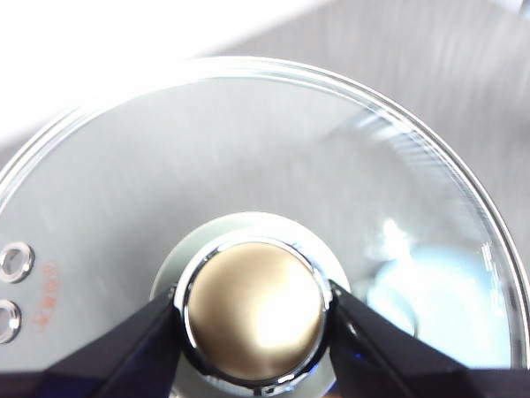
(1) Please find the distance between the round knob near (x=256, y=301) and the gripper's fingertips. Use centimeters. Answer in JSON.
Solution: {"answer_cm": 3.4}
